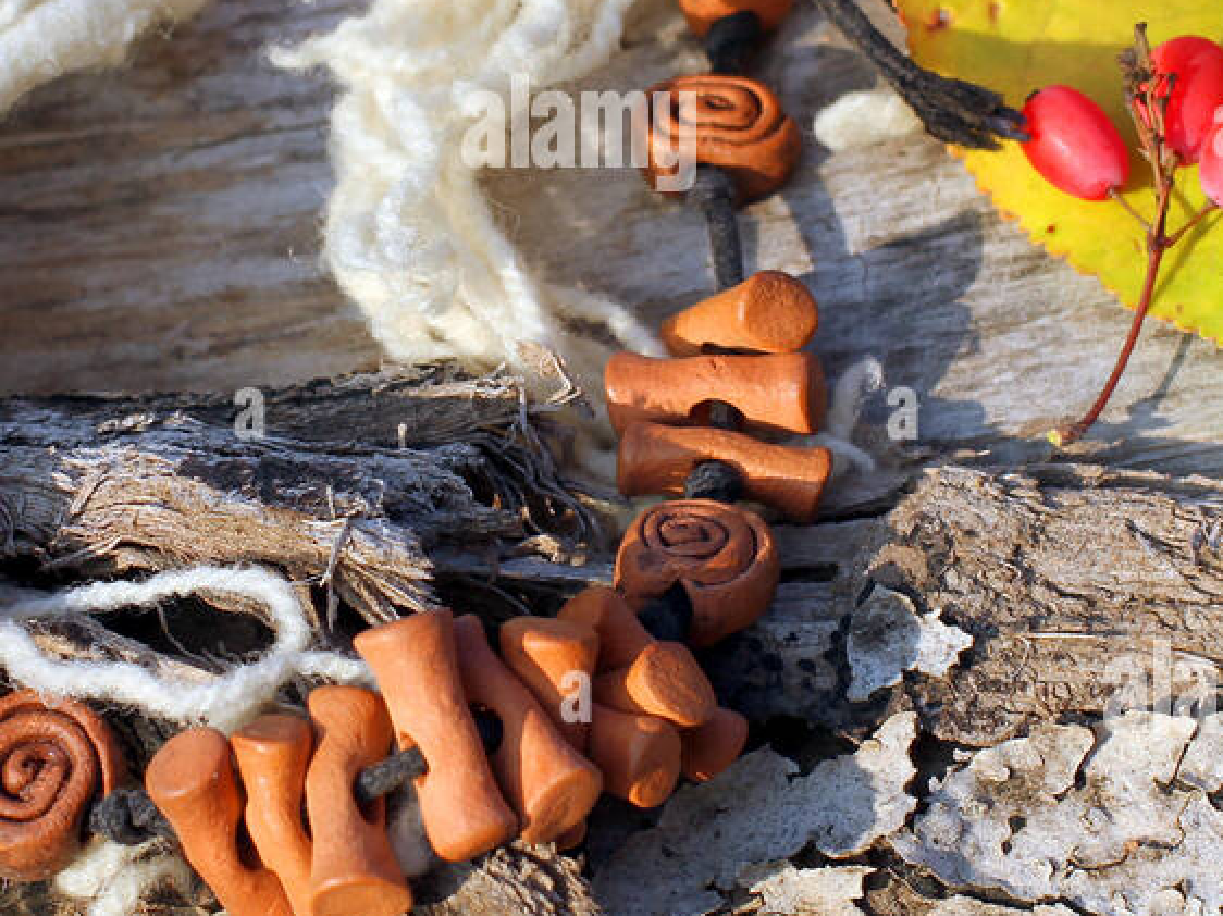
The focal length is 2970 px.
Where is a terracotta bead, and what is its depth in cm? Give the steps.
Location: (438, 732)
Edge pixels: (397, 619), (482, 851)
Size in pixels = √((482 - 397)² + (851 - 619)²) = 247 px
Physical size ≈ 2.4 cm
Distance from the camera = focal length × physical size / size in pixels = 2970 × 2.4 / 247 = 28.9 cm
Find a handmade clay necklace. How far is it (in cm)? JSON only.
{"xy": [436, 658], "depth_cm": 29.5}
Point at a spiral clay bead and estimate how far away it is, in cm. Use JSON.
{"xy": [31, 784], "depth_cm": 29.9}
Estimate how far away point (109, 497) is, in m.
0.317
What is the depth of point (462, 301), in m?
0.343
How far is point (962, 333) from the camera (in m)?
0.351
